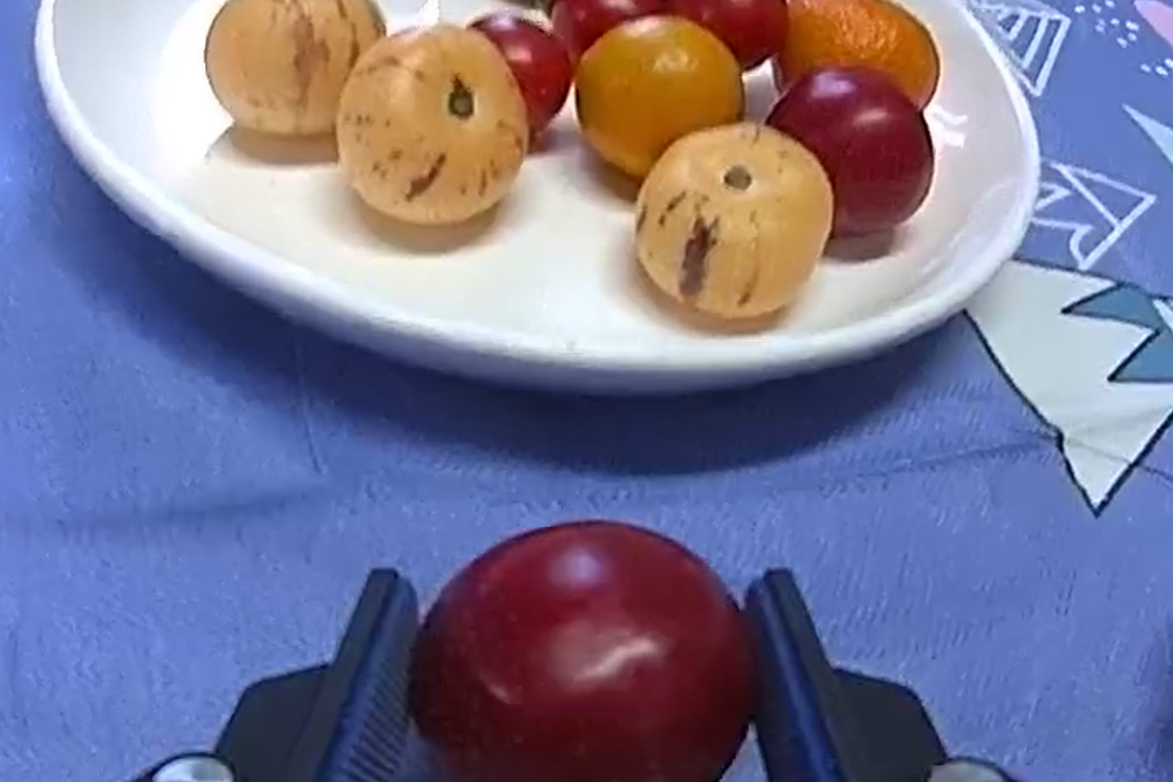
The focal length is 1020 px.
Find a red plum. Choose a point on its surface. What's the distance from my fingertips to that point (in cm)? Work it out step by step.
Where the fingertips would meet: at (573, 596), depth ≈ 13.1 cm
Red plum: at (584, 703), depth ≈ 10.0 cm
Ahead = object depth − fingertip depth = 10.0 − 13.1 = -3.1 cm
Right of the fingertips ≈ 0.1 cm
Down from the fingertips ≈ 0.3 cm
Distance = √(ahead² + right² + down²) = √((-3.1)² + 0.1² + 0.3²) = 3.1 cm
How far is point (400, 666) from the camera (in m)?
0.108
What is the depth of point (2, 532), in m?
0.154
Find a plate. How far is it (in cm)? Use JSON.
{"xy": [181, 209], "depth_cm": 16.6}
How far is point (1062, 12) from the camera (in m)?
0.385
